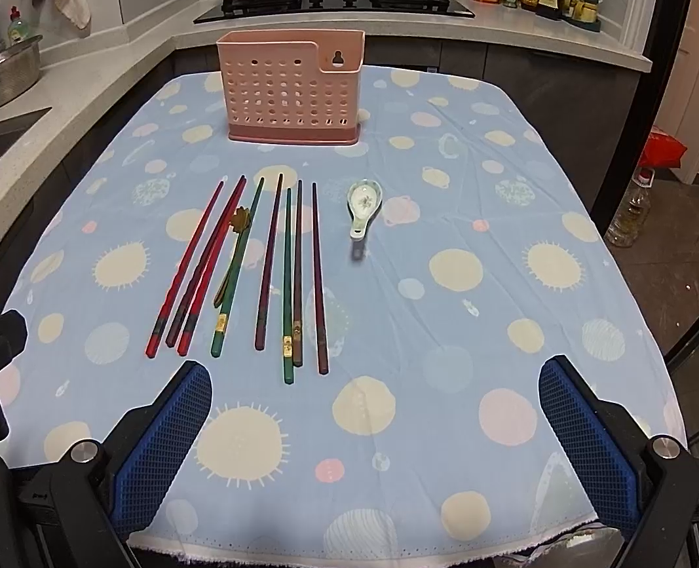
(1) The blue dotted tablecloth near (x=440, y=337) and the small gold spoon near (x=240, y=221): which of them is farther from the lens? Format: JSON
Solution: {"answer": "small gold spoon"}
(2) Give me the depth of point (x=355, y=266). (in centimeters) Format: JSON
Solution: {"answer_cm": 37.8}
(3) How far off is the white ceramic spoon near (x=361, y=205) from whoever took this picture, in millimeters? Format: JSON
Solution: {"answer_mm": 432}
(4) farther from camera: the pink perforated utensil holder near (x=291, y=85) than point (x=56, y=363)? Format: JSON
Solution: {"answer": true}
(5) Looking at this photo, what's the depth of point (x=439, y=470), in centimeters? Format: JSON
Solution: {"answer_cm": 25.2}
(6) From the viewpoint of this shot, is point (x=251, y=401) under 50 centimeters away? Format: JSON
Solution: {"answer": true}
